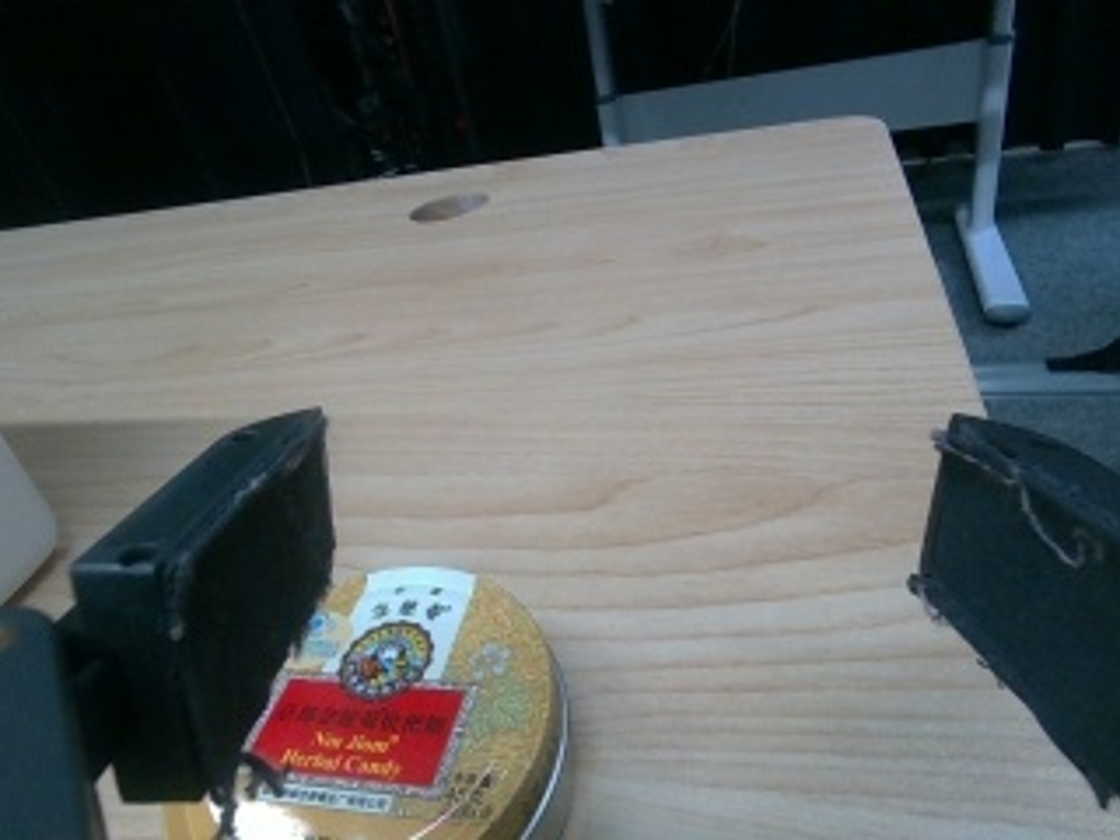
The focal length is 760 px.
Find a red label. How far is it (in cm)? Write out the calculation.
Position in the image: (334, 736)
Endpoints: (353, 782), (360, 701)
Span in pixels = sqrt((360 - 353)**2 + (782 - 701)**2) = 81 px
Actual span ~ 1.4 cm
Depth = focal length * actual span / span in pixels = 760 * 1.4 / 81 = 13.1 cm
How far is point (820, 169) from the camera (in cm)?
39.3
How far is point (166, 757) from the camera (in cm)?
6.7
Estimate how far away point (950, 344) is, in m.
0.24
